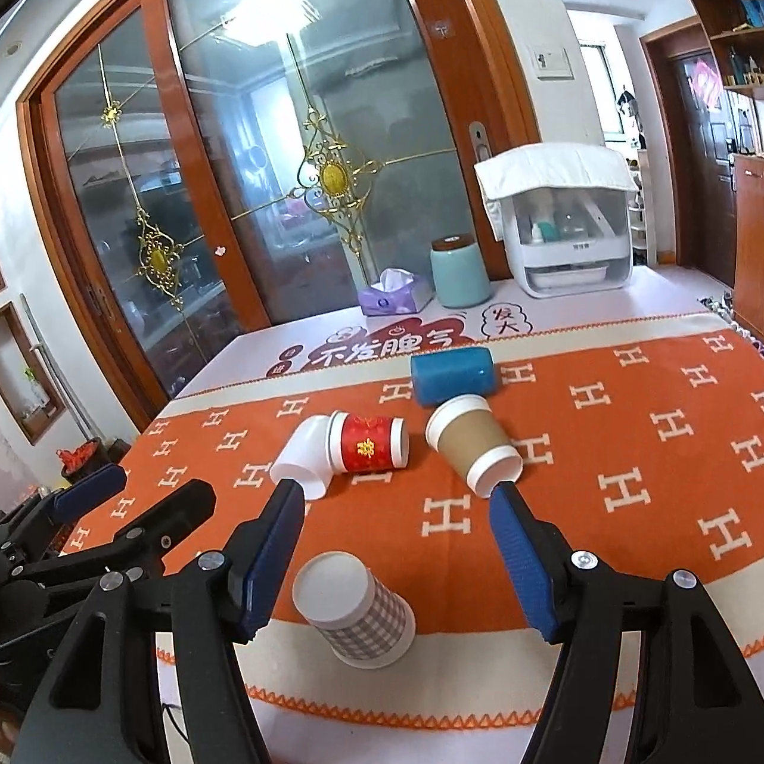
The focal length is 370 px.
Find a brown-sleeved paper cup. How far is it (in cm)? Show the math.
Location: (464, 431)
Opposite edges: (448, 461), (502, 428)
Size in the image = √((502 - 448)² + (461 - 428)²) = 63 px
Physical size ≈ 5.9 cm
Depth = focal length × physical size / size in the image = 370 × 5.9 / 63 = 34.7 cm
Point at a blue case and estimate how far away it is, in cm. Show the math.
Location: (444, 375)
Opposite edges: (412, 383), (494, 368)
Size in the image = √((494 - 412)² + (383 - 368)²) = 83 px
Physical size ≈ 10.3 cm
Depth = focal length × physical size / size in the image = 370 × 10.3 / 83 = 45.9 cm
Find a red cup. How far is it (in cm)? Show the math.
Location: (362, 445)
Opposite edges: (327, 442), (408, 442)
Size in the image = 408 - 327 = 81 px
Physical size ≈ 8.4 cm
Depth = focal length × physical size / size in the image = 370 × 8.4 / 81 = 38.4 cm
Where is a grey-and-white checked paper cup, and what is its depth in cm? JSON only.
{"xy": [368, 625], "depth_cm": 20.0}
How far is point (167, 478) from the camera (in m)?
0.50
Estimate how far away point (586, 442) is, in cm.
35.2
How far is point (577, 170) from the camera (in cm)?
49.8
